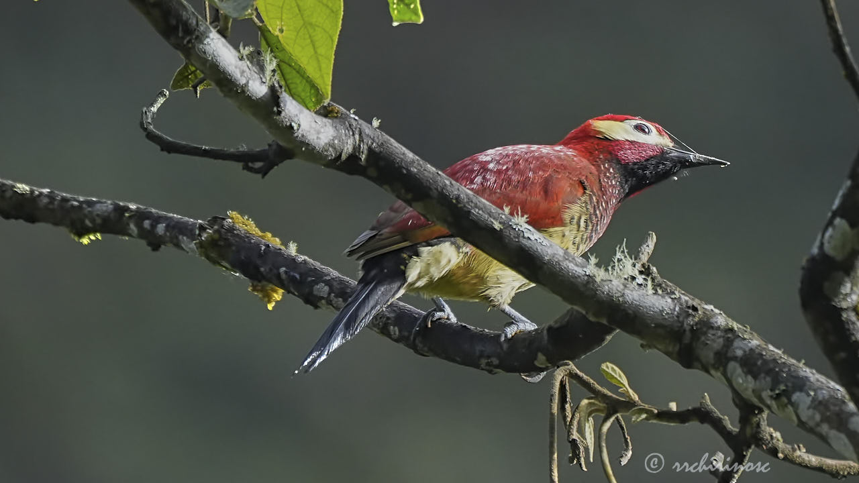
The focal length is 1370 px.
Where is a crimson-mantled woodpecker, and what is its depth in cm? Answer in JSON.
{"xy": [527, 193], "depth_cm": 63.8}
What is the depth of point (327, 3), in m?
0.41
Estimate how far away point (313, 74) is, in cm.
40.3
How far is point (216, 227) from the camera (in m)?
0.56
